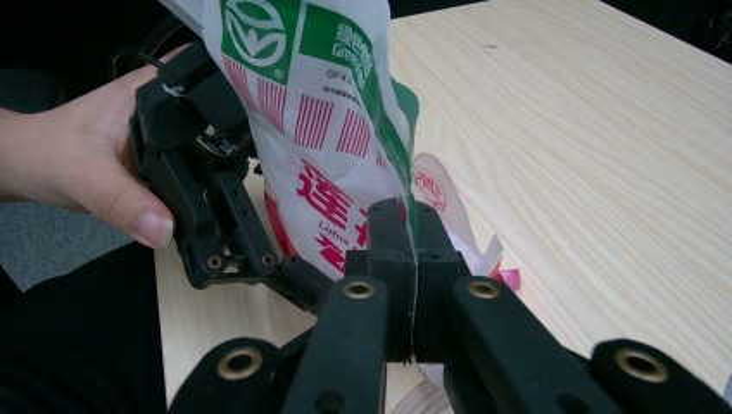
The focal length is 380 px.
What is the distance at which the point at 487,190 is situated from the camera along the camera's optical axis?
0.291m

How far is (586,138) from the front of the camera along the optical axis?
13.03 inches

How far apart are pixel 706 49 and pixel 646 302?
1784 millimetres

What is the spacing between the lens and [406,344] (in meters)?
0.083

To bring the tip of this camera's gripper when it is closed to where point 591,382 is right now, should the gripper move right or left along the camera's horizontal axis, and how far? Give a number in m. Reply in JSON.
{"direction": "right", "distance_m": 0.022}

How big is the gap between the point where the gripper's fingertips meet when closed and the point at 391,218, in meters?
0.011

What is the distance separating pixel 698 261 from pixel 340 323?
294 millimetres

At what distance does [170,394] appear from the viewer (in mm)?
198

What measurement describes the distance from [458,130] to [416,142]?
0.042 meters

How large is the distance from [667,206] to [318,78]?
309 millimetres

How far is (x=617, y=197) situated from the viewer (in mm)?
287

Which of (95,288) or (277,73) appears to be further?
(95,288)

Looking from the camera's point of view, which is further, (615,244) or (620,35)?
(620,35)

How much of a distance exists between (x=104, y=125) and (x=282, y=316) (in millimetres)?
136

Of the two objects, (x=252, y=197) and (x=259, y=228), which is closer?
(x=259, y=228)

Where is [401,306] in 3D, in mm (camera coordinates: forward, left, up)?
(82, -8, -22)

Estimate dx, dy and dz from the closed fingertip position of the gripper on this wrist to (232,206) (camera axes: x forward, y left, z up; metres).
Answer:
(0.047, 0.065, 0.007)

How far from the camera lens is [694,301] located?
0.232 metres

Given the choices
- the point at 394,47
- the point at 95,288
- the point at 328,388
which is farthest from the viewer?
the point at 394,47

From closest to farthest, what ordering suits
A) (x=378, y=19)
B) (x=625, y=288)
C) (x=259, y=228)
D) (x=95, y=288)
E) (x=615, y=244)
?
1. (x=378, y=19)
2. (x=259, y=228)
3. (x=625, y=288)
4. (x=615, y=244)
5. (x=95, y=288)

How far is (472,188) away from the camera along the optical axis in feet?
0.958

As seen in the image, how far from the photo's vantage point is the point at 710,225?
26.9cm

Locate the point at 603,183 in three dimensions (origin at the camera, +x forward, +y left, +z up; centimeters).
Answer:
(29.5, -18.8, 1.8)

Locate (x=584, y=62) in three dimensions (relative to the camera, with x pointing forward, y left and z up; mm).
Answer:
(414, -243, 160)

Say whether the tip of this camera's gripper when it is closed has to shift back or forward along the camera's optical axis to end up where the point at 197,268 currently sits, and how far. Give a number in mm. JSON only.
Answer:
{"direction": "forward", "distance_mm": 42}

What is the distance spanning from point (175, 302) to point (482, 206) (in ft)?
0.721

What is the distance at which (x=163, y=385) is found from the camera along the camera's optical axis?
0.279 meters
